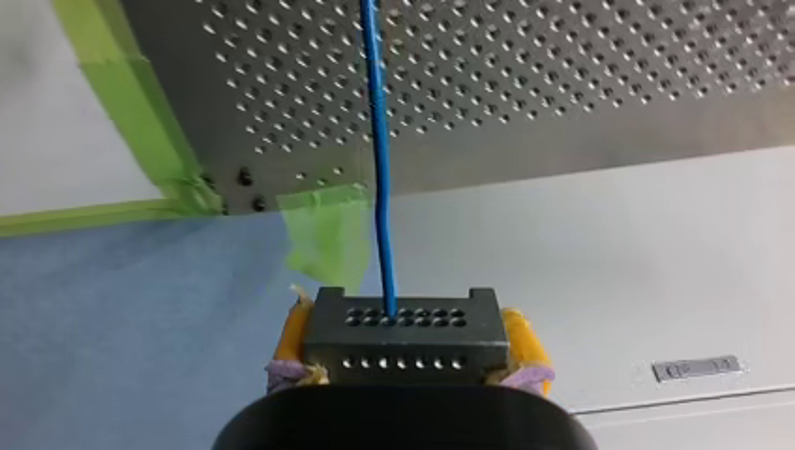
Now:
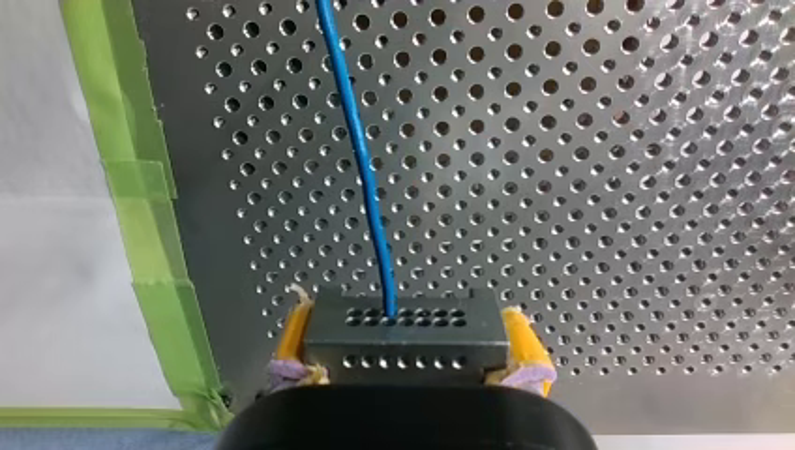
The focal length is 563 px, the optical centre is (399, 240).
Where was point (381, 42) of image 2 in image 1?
out of view
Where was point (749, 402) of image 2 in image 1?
[706, 124]
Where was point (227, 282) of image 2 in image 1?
[182, 53]
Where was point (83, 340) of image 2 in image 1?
[42, 136]
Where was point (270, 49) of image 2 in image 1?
out of view
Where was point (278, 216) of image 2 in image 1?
out of view
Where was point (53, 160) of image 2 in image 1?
out of view
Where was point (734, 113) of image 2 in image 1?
out of view
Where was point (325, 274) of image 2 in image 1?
[286, 33]
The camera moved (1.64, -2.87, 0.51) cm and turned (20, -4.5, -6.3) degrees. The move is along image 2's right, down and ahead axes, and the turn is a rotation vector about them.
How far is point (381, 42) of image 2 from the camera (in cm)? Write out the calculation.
Match in image 1: out of view, so can't triangulate
Depth ≈ 30.7 cm
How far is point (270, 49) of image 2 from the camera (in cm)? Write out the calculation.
Match in image 1: out of view, so can't triangulate
Depth ≈ 31.3 cm
